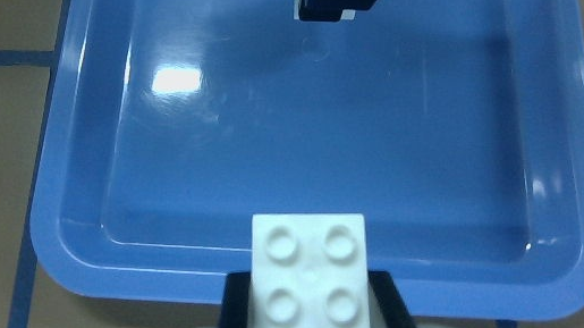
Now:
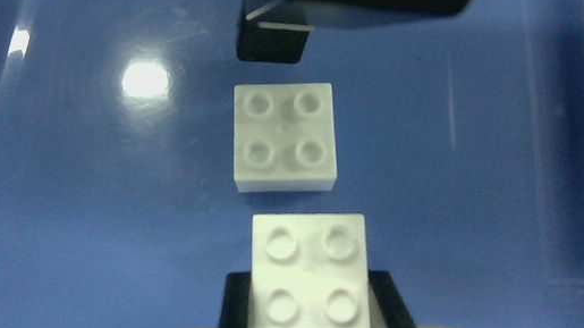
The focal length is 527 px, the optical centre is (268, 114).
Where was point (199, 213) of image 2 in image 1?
[268, 58]
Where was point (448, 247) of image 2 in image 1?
[418, 66]
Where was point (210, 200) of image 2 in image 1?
[274, 50]
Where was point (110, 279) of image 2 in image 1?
[219, 96]
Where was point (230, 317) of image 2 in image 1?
on the gripper
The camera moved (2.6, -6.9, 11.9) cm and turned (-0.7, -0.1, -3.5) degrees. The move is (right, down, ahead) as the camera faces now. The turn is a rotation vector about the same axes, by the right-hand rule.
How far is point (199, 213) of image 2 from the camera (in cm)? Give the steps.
In image 1: (268, 58)
Lens distortion: small
Without the rotation = (268, 58) rotated by (0.7, 0.1, 3.5) degrees = (273, 52)
Shift in y = 52 - 213 = -161 px
Pixels from centre = 52 - 114 = -62 px
Depth = (focal length * move down - pixels from centre * move ahead) / shift = (527 * (-6.9) - (-62) * 11.9) / (-161) = (-3636.3 - (-737.8)) / (-161) = -2898.5 / (-161) = 18.0 cm
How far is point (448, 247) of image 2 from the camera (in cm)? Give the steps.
In image 1: (418, 66)
Lens distortion: small
Without the rotation = (418, 66) rotated by (0.7, 0.1, 3.5) degrees = (422, 69)
Shift in y = 69 - 247 = -178 px
Pixels from centre = 69 - 114 = -45 px
Depth = (focal length * move down - pixels from centre * move ahead) / shift = (527 * (-6.9) - (-45) * 11.9) / (-178) = (-3636.3 - (-535.5)) / (-178) = -3100.8 / (-178) = 17.4 cm
